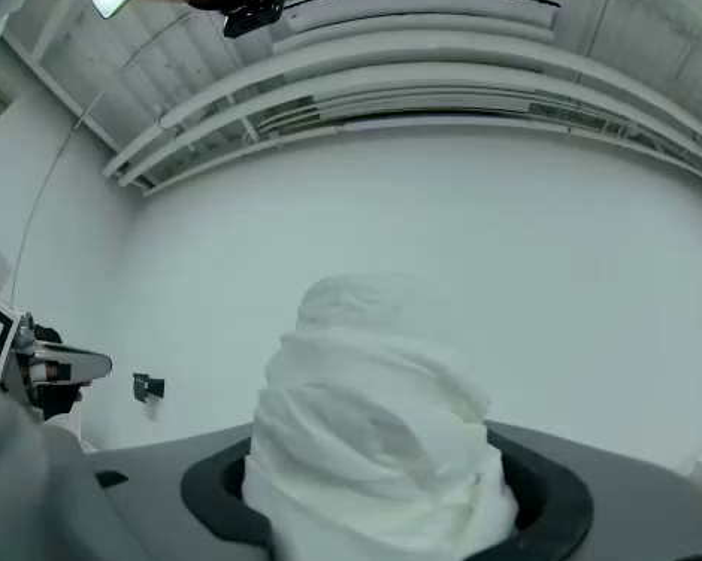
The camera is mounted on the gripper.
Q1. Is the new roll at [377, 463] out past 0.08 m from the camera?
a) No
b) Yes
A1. a

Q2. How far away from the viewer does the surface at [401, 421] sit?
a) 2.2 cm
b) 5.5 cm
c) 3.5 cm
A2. b

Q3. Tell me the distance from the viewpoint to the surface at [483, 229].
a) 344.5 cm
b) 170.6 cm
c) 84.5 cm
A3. c

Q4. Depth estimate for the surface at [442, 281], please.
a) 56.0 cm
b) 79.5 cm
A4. b

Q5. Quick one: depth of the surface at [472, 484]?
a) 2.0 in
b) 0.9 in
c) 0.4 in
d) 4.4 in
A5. a

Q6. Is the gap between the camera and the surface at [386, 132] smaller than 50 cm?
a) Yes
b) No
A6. b

